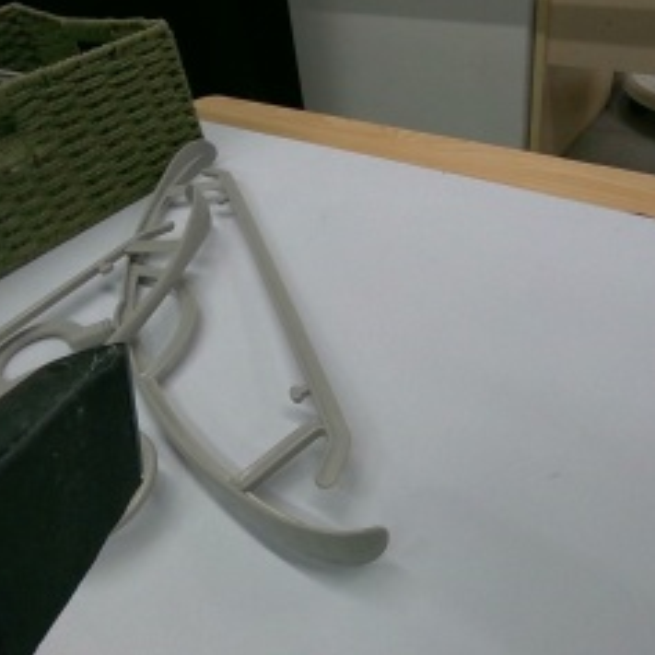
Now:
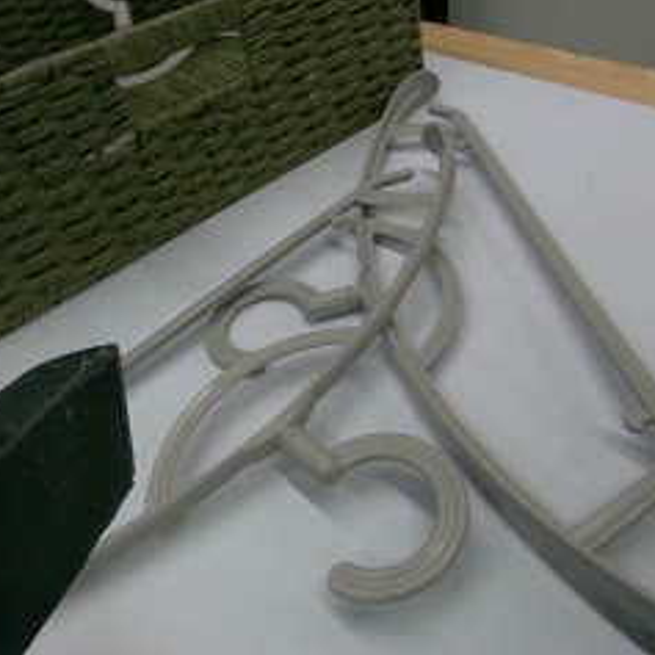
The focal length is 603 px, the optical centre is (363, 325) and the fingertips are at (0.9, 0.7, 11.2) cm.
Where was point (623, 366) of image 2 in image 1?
[304, 357]
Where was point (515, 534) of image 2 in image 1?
[205, 492]
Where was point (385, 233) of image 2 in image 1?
[147, 275]
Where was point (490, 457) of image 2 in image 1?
[189, 435]
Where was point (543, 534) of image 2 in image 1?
[216, 485]
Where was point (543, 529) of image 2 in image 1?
[214, 481]
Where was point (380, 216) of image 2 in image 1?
[148, 262]
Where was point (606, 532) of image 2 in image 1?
[256, 474]
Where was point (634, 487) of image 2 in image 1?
[285, 440]
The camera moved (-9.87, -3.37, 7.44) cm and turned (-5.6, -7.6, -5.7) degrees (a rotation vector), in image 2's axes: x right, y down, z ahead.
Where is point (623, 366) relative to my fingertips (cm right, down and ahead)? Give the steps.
Same point in image 1: (304, 357)
Lens distortion: small
With the camera's turn undone = (304, 357) rotated by (5.6, 7.6, 5.7) degrees = (384, 296)
Parallax in x = 384 - 623 = -239 px
Pixels from centre = 384 - 363 = 21 px
Depth = (focal length · move right - pixels from centre · move ahead) / parallax = (603 · (-9.87) - 21 · 7.44) / (-239) = (-5951.61 - 156.24) / (-239) = -6107.85 / (-239) = 25.6 cm
Right of the camera = (x - centre x) · depth / focal length = (623 - 363) · 25.6 / 603 = 11.0 cm
Down from the camera = (y - centre y) · depth / focal length = (366 - 325) · 25.6 / 603 = 1.7 cm
Offset = (right, down, depth) - fingertips = (11.0, 1.7, 25.6) - (0.9, 0.7, 11.2) = (10.1, 1.0, 14.4) cm
Between the fingers? no
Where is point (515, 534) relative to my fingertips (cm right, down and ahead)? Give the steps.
Same point in image 1: (205, 492)
Lens distortion: small
With the camera's turn undone = (205, 492) rotated by (5.6, 7.6, 5.7) degrees = (278, 415)
Parallax in x = 278 - 515 = -237 px
Pixels from centre = 278 - 363 = -85 px
Depth = (focal length · move right - pixels from centre · move ahead) / parallax = (603 · (-9.87) - (-85) · 7.44) / (-237) = (-5951.61 - (-632.4)) / (-237) = -5319.21 / (-237) = 22.4 cm
Right of the camera = (x - centre x) · depth / focal length = (515 - 363) · 22.4 / 603 = 5.6 cm
Down from the camera = (y - centre y) · depth / focal length = (534 - 325) · 22.4 / 603 = 7.8 cm
Offset = (right, down, depth) - fingertips = (5.6, 7.8, 22.4) - (0.9, 0.7, 11.2) = (4.7, 7.1, 11.2) cm
Between the fingers? no
